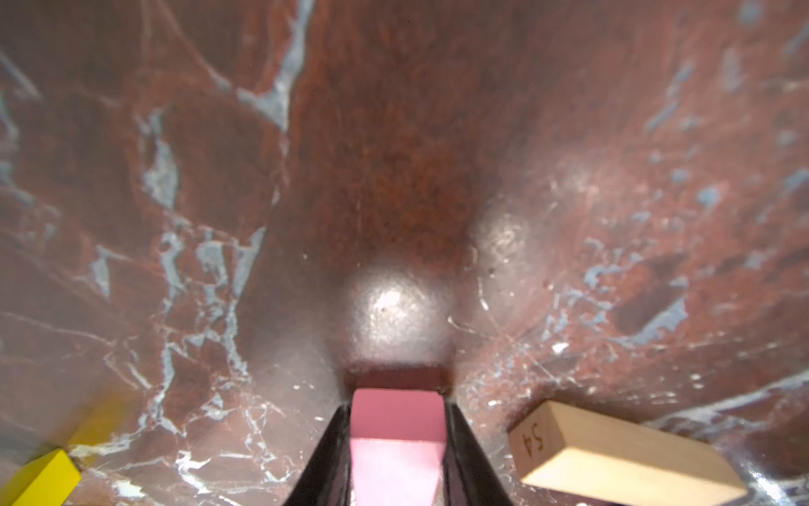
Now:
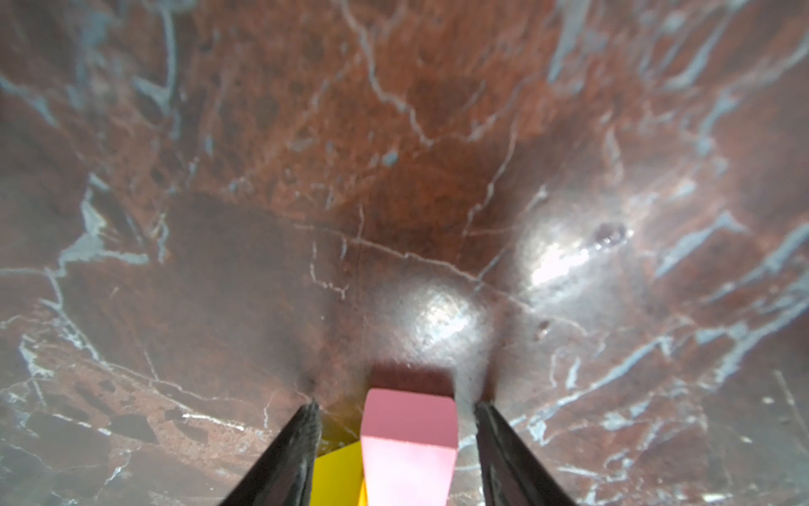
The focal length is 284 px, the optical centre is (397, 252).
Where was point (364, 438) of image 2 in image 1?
moved
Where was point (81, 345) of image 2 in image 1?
out of view
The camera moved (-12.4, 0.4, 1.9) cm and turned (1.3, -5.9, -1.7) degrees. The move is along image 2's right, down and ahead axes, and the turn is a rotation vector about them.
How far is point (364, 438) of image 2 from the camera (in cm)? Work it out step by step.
Same point in image 1: it moved, so can't triangulate
Depth by eye: about 8.2 cm
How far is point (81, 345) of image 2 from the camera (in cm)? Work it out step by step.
Same point in image 1: out of view, so can't triangulate
Depth by eye: about 11.1 cm
